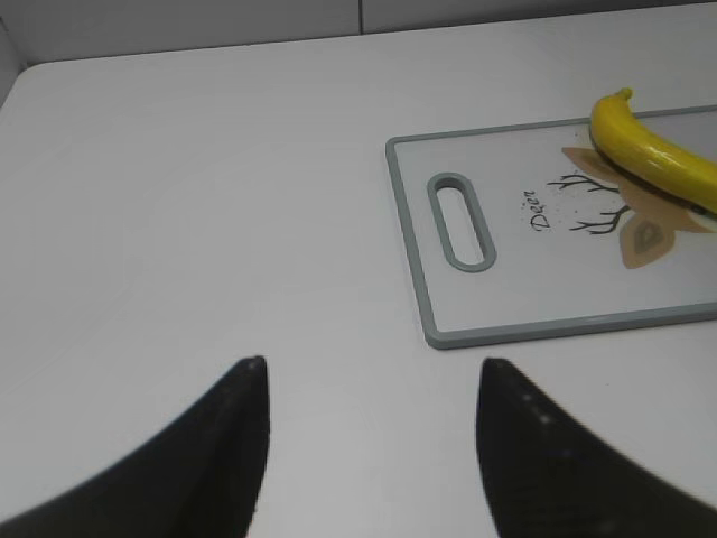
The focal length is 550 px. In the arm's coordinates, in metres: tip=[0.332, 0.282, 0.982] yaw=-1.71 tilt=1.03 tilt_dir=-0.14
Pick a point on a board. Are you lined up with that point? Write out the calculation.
Board: at (505, 328)
Where the gripper would land if lowered straight down: below the picture
Gap right in the picture ≈ 0.099 m
Gap up in the picture ≈ 0.148 m
Picture right, in the arm's axes = (cos(yaw), sin(yaw)) = (cos(-1.71), sin(-1.71)) = (-0.139, -0.990)
Picture up, in the arm's axes = (-sin(yaw), cos(yaw)) = (0.990, -0.139)
Move = gap right × picture right + gap up × picture up = 0.099 × (-0.139, -0.990) + 0.148 × (0.990, -0.139) = (0.133, -0.119) m
Goal = tip + move = (0.332, 0.282) + (0.133, -0.119) = (0.465, 0.163) m
Distance to move = √(0.133² + (-0.119)²) = 0.178 m
Lined up (within 0.02 m)? 0.178 ≥ 0.02, so no
